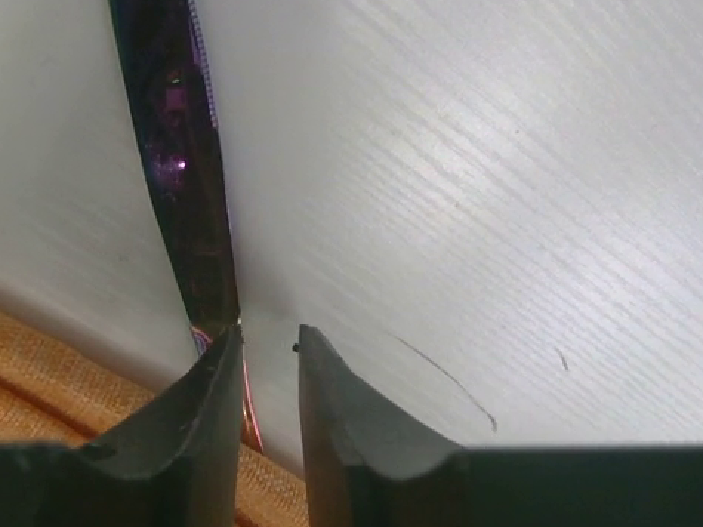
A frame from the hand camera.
forward TCP travel left to the iridescent knife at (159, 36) = 43 millimetres
end effector lateral offset to the iridescent knife = left 26 millimetres
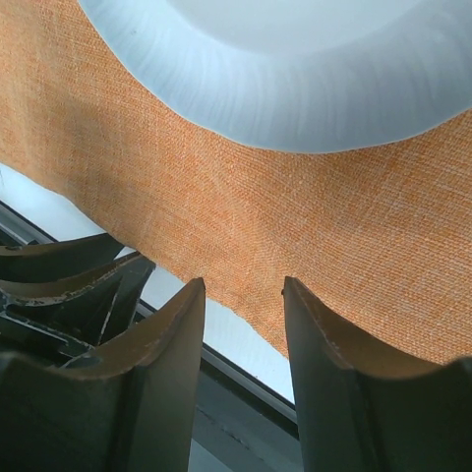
forward TCP travel left to the plate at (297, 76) = 43 millimetres
end effector lateral offset to the plate = right 18 millimetres
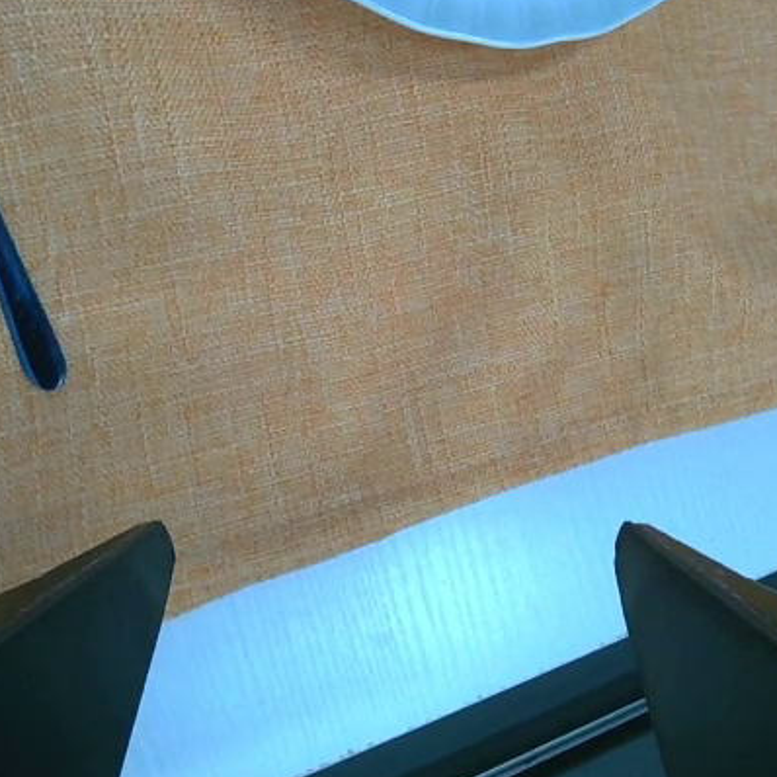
forward TCP travel left to the plate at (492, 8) = 159 millimetres
end effector lateral offset to the plate = right 28 millimetres
